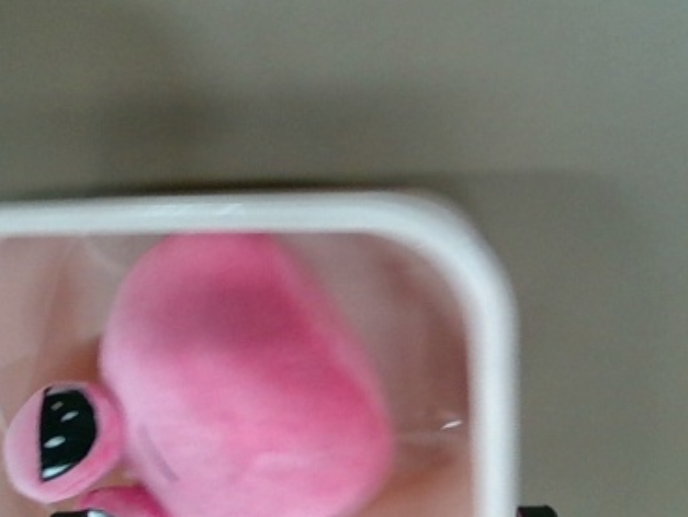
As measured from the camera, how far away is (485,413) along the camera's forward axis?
310 mm

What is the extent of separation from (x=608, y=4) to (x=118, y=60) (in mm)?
300

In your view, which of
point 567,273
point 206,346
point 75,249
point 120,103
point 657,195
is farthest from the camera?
point 75,249

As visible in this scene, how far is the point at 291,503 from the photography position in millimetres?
386

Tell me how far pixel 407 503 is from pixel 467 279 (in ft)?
0.69

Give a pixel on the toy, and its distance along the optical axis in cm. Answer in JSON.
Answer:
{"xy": [247, 387], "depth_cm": 37.1}

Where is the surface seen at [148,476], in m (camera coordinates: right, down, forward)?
(-0.109, 0.122, 0.402)

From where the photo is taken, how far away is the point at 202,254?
38.1 cm

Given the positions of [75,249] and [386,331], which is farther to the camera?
[75,249]

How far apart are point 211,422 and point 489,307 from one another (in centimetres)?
16.6

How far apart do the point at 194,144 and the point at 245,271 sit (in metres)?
0.13

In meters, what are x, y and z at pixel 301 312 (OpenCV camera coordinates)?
(-0.022, 0.028, 0.378)

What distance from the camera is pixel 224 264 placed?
37.8 centimetres

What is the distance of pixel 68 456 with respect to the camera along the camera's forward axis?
15.65 inches

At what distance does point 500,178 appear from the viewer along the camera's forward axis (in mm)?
425

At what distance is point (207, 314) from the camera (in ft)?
1.23

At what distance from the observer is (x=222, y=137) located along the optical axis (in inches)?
18.28

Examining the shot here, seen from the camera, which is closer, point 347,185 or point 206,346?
point 206,346
